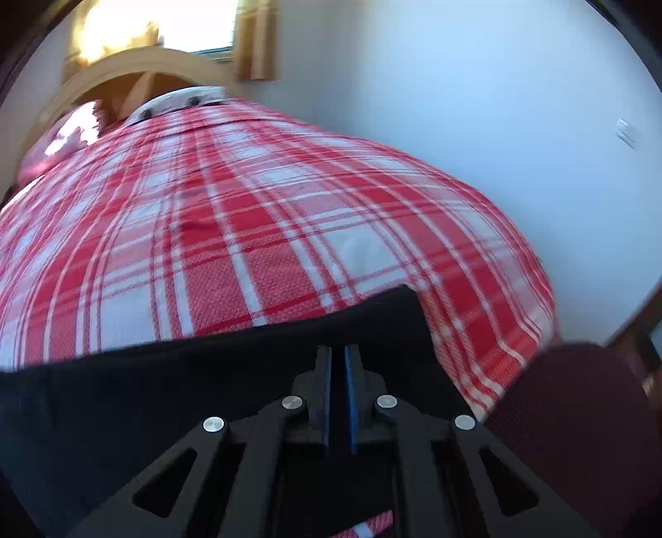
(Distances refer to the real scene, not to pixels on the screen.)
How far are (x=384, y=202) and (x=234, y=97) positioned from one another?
5.703ft

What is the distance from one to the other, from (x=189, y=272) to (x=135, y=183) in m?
0.371

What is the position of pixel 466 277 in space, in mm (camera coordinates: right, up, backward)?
(110, 6, -191)

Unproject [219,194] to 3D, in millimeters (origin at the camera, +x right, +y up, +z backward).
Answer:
(-122, 96, -241)

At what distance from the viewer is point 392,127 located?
1.273 metres

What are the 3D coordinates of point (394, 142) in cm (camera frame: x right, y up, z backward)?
(36.0, 84.1, -131.2)

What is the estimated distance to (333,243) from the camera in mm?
180

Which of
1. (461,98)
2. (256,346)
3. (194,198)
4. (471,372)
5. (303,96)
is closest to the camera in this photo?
(256,346)

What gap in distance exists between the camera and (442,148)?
1.063m

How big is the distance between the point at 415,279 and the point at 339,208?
9.0cm

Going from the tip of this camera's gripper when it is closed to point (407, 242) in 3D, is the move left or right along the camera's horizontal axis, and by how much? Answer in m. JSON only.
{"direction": "right", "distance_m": 0.058}

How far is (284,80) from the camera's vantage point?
55.04 inches

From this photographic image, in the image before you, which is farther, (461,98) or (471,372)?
(461,98)

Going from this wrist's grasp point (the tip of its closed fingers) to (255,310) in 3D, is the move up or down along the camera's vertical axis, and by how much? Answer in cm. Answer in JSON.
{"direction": "up", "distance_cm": 2.2}

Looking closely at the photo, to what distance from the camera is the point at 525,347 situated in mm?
172

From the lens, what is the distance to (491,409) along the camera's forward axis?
0.445ft

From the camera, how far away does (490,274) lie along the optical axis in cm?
20.3

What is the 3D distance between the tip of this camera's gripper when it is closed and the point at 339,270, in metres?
0.060

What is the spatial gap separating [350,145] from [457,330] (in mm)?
410

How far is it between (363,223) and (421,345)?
0.351 feet

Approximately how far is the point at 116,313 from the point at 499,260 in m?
0.329

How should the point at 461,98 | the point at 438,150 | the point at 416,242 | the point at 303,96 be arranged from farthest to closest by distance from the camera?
the point at 303,96 → the point at 438,150 → the point at 461,98 → the point at 416,242

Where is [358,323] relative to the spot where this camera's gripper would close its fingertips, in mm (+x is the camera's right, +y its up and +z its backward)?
(13, 15, -15)

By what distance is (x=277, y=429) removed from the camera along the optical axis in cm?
6.3

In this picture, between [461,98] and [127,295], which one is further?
[461,98]

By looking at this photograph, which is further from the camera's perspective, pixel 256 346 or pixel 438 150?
pixel 438 150

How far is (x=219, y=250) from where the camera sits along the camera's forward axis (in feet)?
0.536
